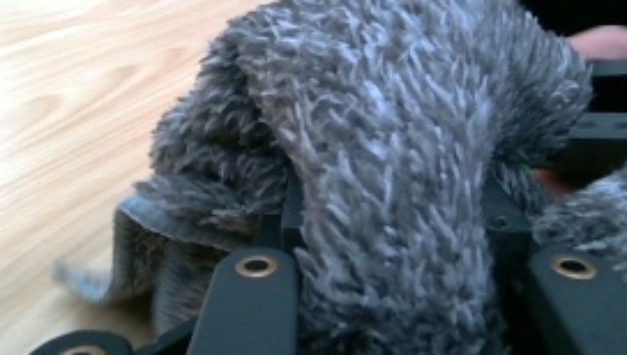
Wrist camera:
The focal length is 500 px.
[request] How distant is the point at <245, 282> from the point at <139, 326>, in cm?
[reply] 13.3 cm
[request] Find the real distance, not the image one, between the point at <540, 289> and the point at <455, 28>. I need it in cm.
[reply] 4.8 cm
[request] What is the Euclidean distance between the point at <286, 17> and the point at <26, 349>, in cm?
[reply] 14.8 cm
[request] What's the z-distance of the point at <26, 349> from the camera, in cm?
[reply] 17.3 cm
